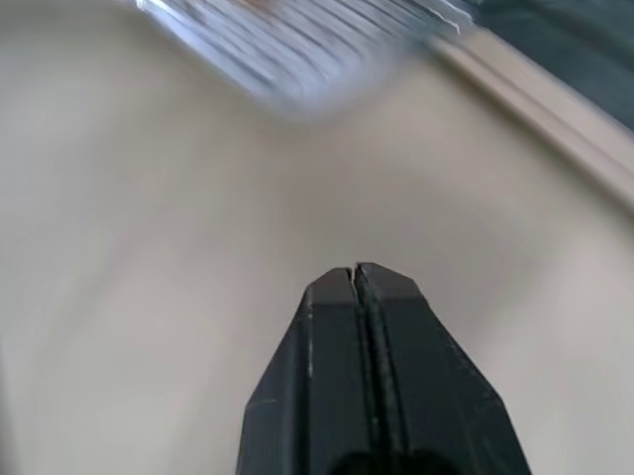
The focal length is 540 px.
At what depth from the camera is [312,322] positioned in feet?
0.237

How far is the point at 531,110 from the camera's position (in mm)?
285

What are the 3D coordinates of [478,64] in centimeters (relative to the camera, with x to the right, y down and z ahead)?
(9.3, -9.9, 30.3)

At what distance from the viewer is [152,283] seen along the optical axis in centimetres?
22.8

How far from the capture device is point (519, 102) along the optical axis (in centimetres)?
28.9

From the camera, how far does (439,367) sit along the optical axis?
2.56 inches

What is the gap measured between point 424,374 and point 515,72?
10.62 inches

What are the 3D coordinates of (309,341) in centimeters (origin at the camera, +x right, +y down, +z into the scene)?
(-0.1, 1.4, 6.9)

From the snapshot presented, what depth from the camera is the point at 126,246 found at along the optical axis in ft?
0.788

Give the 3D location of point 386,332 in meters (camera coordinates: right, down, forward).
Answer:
(0.009, 0.012, 0.070)

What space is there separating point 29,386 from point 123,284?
0.171ft

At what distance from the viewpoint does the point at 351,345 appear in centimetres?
6.9

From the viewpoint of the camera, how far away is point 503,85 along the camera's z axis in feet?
0.967

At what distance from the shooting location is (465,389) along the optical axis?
0.208 ft

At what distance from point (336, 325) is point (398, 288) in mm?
12
